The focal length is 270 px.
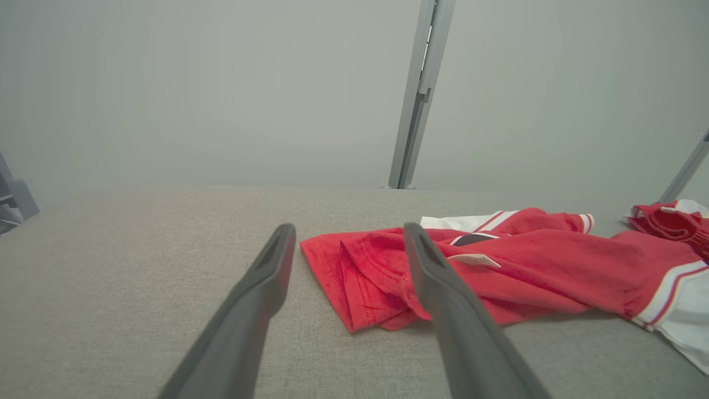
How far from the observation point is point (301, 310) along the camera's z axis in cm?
21.7

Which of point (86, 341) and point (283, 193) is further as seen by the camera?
point (283, 193)

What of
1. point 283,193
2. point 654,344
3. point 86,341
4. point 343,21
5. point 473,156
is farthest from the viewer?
point 473,156

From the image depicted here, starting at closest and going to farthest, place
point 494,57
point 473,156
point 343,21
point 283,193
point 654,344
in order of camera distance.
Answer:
point 654,344
point 283,193
point 343,21
point 494,57
point 473,156

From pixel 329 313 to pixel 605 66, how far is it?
0.904 meters

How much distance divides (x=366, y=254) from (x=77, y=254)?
281 mm

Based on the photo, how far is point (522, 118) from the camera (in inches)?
28.18

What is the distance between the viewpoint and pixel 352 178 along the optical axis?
0.738 meters

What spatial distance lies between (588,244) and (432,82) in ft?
1.681

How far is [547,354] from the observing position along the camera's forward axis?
203 millimetres

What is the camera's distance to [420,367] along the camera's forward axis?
18.7cm

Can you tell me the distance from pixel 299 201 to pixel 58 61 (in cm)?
59.1

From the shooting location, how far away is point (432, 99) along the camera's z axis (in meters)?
0.668

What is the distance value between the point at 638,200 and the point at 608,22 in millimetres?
629

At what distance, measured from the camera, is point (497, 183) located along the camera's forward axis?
809mm

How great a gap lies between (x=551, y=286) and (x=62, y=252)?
447 mm

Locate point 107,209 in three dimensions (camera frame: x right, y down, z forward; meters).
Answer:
(-0.309, 0.020, 0.334)

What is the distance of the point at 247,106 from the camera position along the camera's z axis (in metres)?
0.611

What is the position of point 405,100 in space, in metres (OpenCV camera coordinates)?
(0.122, -0.221, 0.655)

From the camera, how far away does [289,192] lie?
0.412 meters

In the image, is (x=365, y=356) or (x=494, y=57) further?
(x=494, y=57)

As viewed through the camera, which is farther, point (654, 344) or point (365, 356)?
point (654, 344)

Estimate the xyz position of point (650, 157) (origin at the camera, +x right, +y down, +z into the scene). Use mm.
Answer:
(936, -112, 822)
